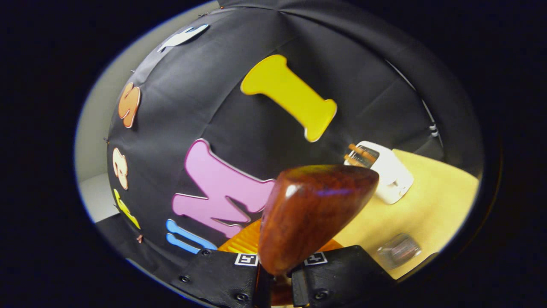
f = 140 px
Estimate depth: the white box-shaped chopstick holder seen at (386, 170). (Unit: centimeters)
25.8 centimeters.

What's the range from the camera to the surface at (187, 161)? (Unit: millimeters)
349 millimeters.

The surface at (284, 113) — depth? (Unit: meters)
0.354 meters.

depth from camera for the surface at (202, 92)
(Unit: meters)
0.322 meters.

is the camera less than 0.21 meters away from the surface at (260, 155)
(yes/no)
No.

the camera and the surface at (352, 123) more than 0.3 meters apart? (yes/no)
Yes.

